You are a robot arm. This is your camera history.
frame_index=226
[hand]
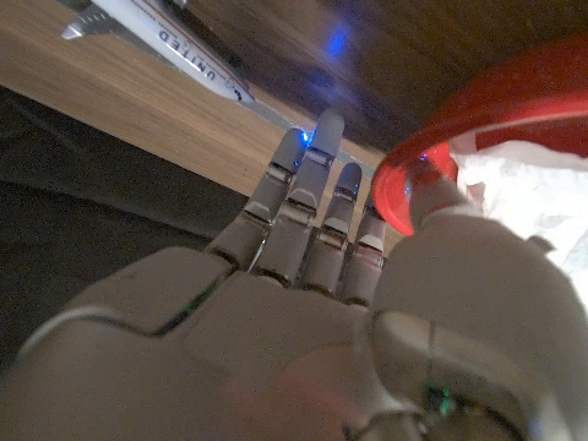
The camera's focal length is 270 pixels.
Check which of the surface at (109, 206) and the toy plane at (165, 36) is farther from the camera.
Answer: The surface at (109, 206)
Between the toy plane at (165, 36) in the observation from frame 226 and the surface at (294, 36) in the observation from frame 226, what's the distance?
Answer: 6.0cm
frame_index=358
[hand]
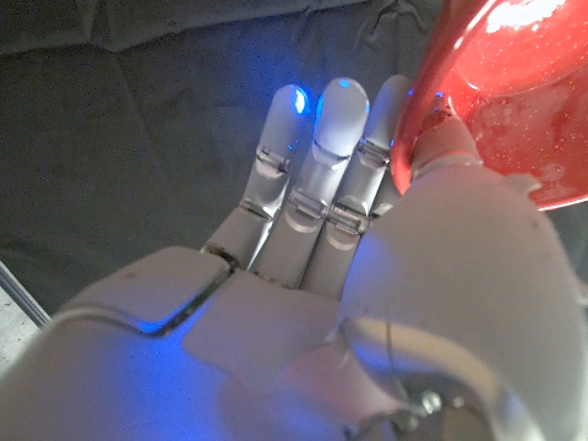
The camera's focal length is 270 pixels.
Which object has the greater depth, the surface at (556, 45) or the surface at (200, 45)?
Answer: The surface at (200, 45)
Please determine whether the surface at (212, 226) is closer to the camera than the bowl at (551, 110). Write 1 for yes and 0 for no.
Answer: 0
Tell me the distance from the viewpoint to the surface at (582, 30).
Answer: 10.5cm
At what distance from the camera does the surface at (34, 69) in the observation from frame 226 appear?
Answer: 29.8cm
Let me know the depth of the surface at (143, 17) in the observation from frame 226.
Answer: 13.6cm
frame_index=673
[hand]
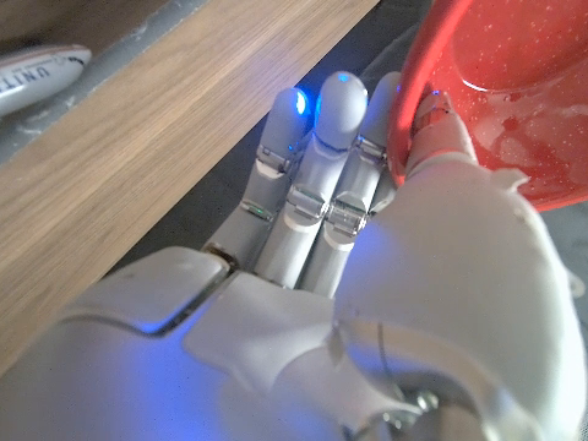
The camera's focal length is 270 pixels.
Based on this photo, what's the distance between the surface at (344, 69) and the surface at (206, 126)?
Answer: 30.3cm
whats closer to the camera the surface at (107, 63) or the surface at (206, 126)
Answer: The surface at (107, 63)
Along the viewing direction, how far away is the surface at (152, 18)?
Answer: 20.0cm
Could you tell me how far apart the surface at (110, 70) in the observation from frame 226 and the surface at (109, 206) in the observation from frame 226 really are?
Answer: 22.3cm
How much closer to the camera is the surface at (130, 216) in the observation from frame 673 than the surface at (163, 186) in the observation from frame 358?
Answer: 14.5cm
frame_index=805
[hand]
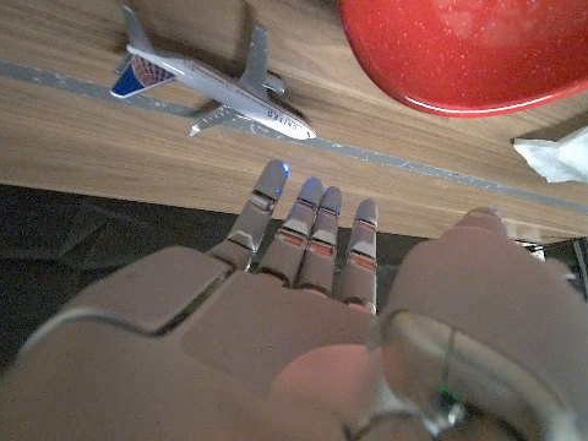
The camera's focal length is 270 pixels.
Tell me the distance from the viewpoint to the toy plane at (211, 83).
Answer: 20.0cm
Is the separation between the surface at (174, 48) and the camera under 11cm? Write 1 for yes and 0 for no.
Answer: 0
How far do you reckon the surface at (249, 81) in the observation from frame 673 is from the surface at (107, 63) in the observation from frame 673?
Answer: 18.7cm
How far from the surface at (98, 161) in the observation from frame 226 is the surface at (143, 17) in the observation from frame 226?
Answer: 33.6cm
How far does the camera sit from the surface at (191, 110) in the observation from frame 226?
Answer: 25.1cm
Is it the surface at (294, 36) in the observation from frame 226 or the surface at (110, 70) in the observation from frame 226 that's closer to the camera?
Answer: The surface at (294, 36) in the observation from frame 226
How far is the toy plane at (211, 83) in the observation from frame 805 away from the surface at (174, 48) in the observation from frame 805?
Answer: 3.1cm
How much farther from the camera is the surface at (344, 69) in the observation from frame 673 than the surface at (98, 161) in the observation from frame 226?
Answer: 10.2cm
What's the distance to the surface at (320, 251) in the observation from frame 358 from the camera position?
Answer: 11.4cm
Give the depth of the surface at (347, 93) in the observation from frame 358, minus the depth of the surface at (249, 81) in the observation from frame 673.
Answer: -26.2cm
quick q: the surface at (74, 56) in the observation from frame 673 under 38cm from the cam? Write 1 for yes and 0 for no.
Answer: 1
